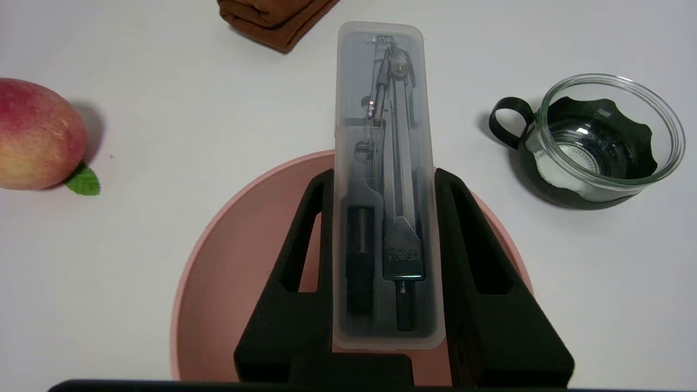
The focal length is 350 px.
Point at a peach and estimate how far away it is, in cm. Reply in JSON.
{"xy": [37, 134], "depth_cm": 23.6}
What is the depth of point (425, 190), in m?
0.115
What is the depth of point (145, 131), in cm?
29.5
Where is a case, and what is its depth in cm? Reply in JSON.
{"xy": [384, 108], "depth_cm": 12.5}
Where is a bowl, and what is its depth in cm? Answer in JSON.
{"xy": [218, 283], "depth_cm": 17.6}
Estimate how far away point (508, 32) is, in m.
0.324
